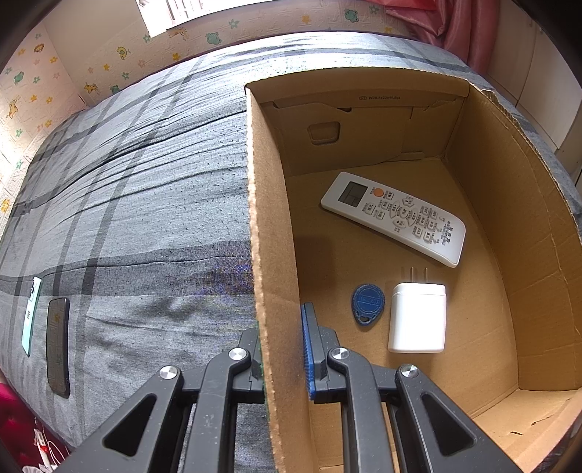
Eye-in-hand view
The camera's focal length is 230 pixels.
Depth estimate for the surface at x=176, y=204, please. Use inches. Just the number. 9.9
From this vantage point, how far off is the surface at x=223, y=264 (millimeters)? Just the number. 201
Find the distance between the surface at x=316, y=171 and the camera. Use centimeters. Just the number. 23.2
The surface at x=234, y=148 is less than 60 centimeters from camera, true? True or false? true
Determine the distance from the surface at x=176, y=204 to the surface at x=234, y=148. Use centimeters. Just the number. 10.6
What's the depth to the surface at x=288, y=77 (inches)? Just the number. 5.5
